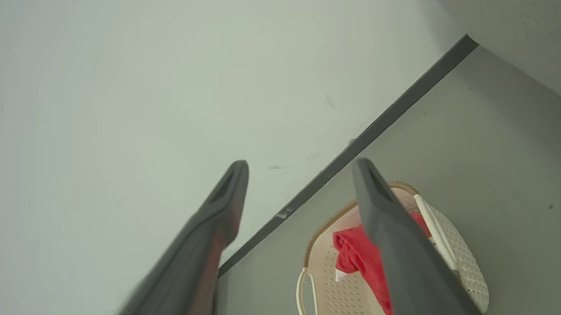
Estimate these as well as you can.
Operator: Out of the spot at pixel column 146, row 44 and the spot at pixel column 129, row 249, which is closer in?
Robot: The spot at pixel column 146, row 44
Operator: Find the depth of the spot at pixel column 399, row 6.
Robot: 483 mm
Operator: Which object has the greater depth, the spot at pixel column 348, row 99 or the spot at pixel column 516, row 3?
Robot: The spot at pixel column 348, row 99
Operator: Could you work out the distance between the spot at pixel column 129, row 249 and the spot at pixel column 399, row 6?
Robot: 1227 mm
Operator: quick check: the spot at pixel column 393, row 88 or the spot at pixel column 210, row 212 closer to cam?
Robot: The spot at pixel column 210, row 212
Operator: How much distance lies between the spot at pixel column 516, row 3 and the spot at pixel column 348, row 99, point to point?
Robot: 402 mm
